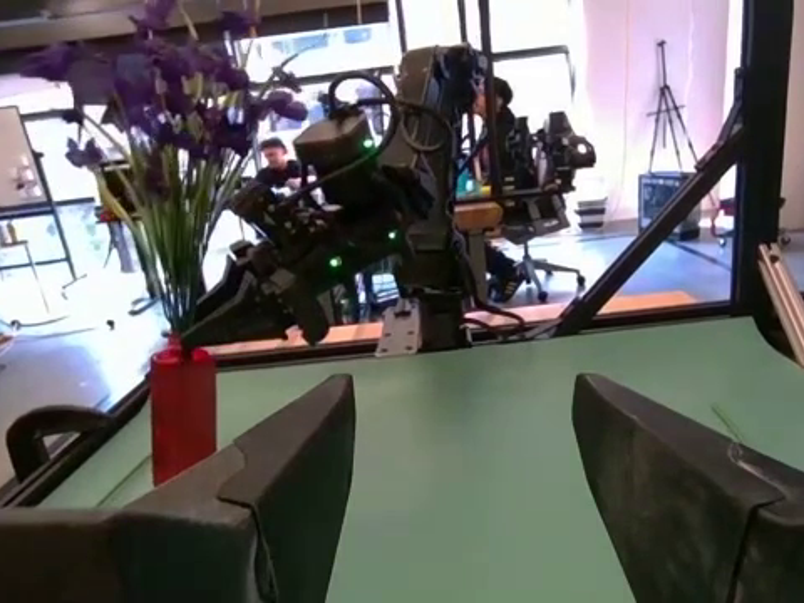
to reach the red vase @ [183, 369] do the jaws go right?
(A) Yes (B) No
B
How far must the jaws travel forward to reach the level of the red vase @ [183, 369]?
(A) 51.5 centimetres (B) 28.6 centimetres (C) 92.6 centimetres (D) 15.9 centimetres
B
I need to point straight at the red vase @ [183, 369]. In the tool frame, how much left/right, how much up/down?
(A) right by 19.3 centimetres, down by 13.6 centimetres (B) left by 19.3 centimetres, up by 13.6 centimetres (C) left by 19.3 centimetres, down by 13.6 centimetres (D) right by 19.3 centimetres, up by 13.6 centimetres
C
